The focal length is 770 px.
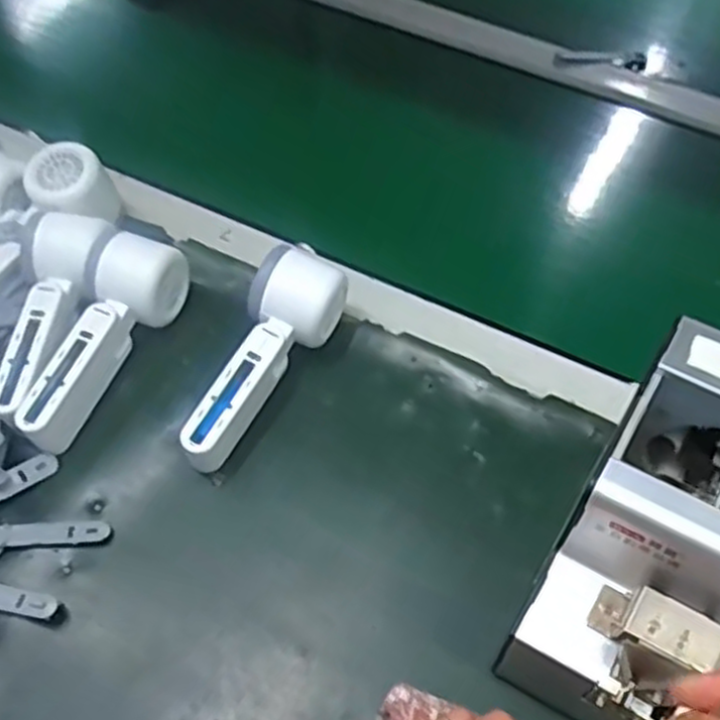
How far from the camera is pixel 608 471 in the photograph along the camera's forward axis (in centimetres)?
34.7

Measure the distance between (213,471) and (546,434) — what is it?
0.227 m

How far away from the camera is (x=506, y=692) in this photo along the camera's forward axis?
0.424 meters

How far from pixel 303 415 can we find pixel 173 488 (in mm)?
99

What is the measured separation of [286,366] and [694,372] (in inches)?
10.75

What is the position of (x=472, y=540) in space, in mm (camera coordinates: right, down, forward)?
(73, 116, 480)

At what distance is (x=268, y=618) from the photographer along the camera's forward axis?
456 mm

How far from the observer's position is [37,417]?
500mm

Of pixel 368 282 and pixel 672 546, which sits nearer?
pixel 672 546

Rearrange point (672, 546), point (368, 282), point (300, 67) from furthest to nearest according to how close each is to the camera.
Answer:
point (300, 67), point (368, 282), point (672, 546)

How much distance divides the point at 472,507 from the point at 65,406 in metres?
0.275

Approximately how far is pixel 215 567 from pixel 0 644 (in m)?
0.131

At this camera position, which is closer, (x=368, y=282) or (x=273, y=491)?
(x=273, y=491)

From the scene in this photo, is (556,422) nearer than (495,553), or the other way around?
(495,553)

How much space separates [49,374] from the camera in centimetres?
50.8

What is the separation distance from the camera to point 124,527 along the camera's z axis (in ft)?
1.600

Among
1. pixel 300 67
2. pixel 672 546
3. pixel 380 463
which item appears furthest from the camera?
pixel 300 67

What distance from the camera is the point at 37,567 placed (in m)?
0.466

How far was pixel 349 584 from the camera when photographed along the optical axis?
0.467m

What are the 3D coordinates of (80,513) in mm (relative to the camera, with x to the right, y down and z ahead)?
(-181, 101, 495)

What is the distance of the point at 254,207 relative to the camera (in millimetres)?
1402

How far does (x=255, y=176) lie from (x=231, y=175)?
0.045 metres

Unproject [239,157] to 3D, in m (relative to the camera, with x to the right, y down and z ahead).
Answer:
(-0.195, -0.323, 1.329)
